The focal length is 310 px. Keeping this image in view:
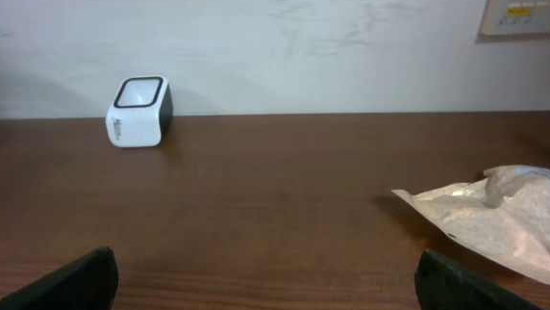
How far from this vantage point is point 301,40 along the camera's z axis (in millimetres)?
564

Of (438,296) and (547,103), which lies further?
(547,103)

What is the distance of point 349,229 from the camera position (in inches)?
13.67

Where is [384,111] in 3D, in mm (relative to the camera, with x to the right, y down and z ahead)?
(217, -87, 626)

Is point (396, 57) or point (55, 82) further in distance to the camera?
point (55, 82)

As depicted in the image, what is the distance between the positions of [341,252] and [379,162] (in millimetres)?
191

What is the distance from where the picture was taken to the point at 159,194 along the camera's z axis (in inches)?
16.13

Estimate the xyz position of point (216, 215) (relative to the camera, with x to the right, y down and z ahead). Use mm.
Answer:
(-70, 72, 373)

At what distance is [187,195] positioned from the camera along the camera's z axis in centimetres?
40.8

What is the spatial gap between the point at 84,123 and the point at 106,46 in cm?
16.3

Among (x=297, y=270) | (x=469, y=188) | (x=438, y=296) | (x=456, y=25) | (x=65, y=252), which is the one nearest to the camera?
(x=438, y=296)

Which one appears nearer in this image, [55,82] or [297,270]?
[297,270]

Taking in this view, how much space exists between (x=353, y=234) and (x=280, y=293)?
0.11m

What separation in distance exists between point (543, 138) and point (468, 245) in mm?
363

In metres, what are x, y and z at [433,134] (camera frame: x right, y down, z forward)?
(0.269, -0.035, 0.537)

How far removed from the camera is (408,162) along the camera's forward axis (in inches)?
18.25

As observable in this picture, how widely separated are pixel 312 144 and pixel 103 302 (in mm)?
447

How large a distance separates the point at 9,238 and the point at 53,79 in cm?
39.8

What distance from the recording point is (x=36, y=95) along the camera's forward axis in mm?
637

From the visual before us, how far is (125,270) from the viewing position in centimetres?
30.7

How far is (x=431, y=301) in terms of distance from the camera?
3.49 inches

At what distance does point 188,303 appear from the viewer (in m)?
0.27

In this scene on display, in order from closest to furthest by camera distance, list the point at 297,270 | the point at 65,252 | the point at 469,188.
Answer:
the point at 297,270 → the point at 65,252 → the point at 469,188
